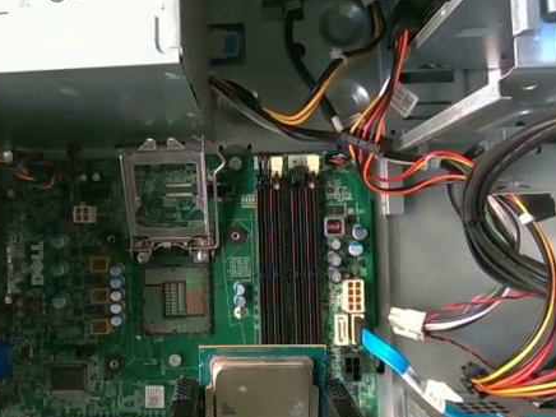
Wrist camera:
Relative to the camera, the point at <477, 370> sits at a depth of 11.3 in.
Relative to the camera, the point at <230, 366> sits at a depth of 5.8 in.
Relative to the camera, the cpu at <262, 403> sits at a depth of 5.8 in.
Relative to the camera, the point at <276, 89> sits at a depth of 12.5 in.
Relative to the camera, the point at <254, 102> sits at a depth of 11.3 in.
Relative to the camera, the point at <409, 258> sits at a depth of 12.7 in.
